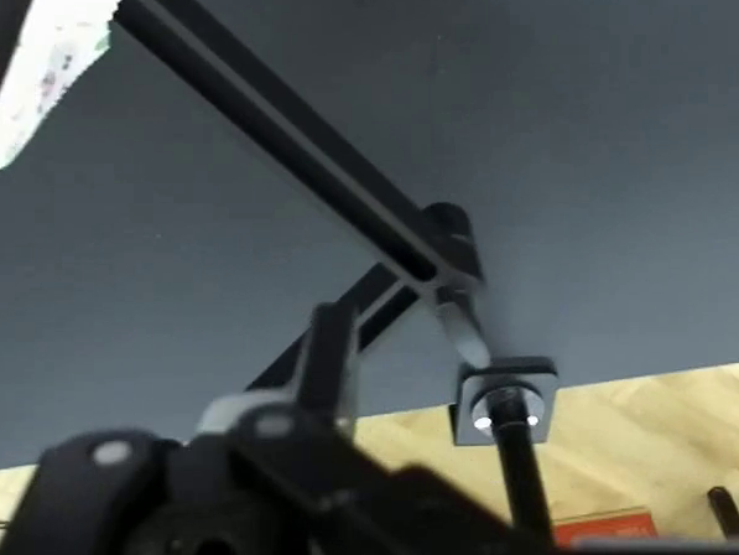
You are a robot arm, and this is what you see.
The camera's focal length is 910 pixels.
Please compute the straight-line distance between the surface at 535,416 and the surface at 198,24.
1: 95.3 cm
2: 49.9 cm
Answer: 2
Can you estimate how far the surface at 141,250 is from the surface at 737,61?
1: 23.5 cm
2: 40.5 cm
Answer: 2
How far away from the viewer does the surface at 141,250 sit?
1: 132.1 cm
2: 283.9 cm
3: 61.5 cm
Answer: 3
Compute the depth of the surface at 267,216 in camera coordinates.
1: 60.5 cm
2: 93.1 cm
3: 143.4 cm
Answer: 1
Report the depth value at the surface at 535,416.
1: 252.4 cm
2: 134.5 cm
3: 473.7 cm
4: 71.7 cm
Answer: 4
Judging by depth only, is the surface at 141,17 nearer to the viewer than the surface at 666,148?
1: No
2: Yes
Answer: 2
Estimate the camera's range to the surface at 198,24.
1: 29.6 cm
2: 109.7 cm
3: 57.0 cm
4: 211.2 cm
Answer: 1
